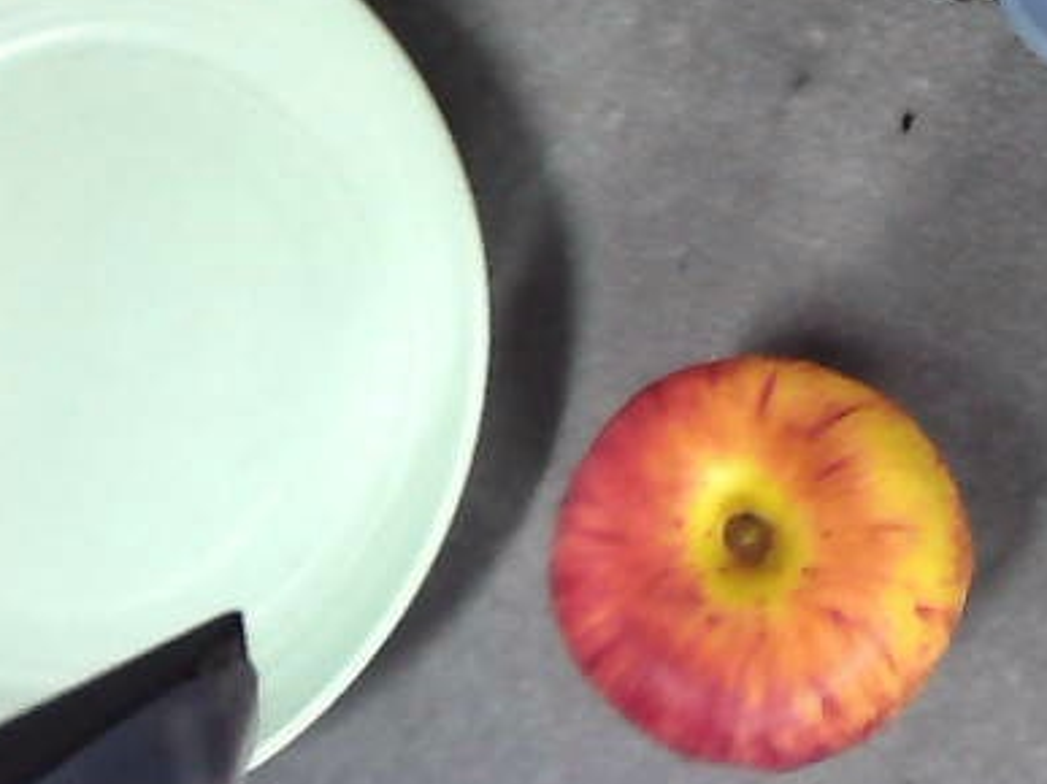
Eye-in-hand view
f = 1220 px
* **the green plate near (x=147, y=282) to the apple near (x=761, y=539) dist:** 16.3 centimeters
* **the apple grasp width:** 6.5 centimeters
